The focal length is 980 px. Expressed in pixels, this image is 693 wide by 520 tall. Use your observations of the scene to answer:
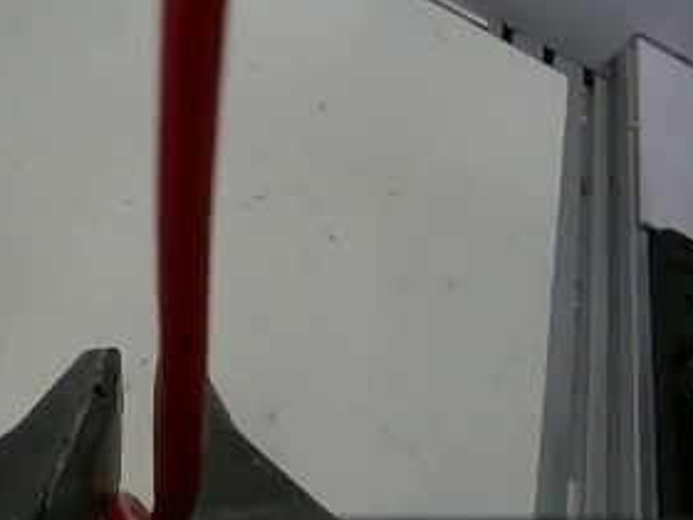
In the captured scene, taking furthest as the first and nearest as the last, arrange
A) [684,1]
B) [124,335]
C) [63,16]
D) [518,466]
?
[684,1] > [63,16] > [518,466] > [124,335]

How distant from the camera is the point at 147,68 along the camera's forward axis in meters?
0.427

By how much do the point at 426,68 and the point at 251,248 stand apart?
19.7 centimetres

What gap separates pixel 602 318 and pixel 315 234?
0.511ft

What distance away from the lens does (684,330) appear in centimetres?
48.0

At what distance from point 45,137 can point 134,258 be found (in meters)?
0.065

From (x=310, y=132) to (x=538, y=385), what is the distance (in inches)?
5.90

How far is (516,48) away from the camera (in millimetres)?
646

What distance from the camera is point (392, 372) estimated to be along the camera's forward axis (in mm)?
384

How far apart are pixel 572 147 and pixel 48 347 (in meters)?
0.357

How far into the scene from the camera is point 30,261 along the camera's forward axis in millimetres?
331

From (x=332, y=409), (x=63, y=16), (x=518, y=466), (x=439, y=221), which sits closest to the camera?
(x=332, y=409)

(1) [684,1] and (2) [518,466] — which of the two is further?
(1) [684,1]

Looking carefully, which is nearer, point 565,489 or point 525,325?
point 565,489

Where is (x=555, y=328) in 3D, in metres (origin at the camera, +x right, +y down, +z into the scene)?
(0.090, 0.030, 0.452)

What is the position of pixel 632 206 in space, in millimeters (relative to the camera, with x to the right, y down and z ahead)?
(147, -28, 543)

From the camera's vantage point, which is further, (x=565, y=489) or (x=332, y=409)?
(x=565, y=489)

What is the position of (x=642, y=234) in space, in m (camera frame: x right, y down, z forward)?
(0.149, -0.013, 0.531)

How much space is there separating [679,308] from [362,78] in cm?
18.7

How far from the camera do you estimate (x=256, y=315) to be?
1.205 ft

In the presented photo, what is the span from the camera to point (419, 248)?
439mm

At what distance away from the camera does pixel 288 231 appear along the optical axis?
0.405 metres

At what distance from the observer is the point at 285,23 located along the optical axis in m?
0.502
